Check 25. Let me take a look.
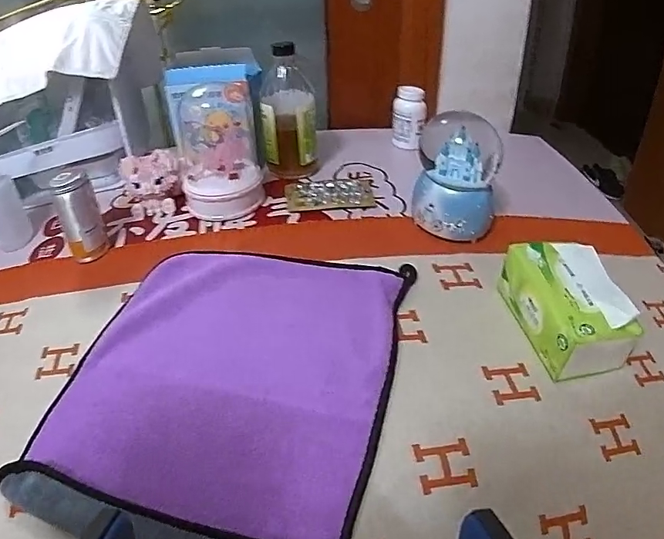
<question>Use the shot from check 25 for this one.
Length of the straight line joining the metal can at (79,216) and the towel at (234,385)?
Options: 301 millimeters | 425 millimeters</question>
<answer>301 millimeters</answer>
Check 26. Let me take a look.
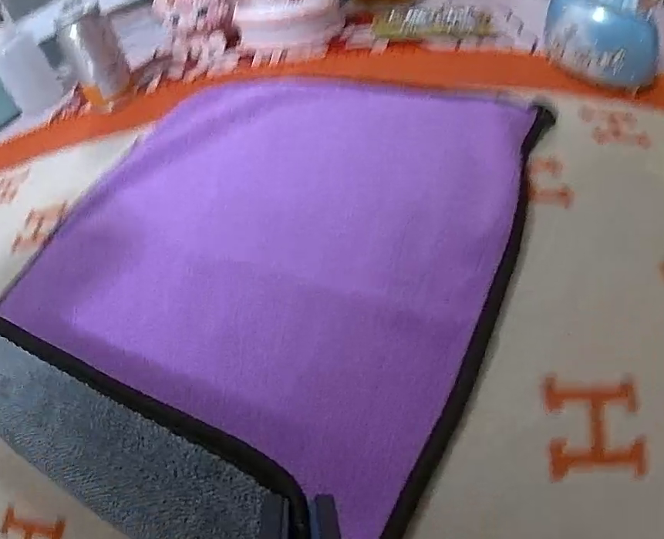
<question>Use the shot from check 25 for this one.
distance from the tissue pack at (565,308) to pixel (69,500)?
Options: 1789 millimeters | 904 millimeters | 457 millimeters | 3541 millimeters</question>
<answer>457 millimeters</answer>
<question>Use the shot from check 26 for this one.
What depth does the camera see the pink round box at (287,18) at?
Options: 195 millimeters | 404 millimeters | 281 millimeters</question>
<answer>404 millimeters</answer>
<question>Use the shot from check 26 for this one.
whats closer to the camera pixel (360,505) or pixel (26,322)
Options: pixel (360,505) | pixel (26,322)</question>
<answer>pixel (360,505)</answer>
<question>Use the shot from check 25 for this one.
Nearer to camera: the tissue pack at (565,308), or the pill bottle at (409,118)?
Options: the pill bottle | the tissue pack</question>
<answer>the tissue pack</answer>
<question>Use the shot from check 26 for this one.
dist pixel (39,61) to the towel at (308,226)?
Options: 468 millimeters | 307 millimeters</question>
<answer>468 millimeters</answer>
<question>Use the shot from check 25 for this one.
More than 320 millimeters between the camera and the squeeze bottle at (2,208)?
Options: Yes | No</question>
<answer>Yes</answer>
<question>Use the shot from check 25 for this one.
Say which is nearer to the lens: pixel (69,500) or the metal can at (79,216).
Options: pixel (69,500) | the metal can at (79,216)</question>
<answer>pixel (69,500)</answer>
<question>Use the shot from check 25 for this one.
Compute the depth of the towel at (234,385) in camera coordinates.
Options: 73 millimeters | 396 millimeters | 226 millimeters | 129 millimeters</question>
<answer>396 millimeters</answer>
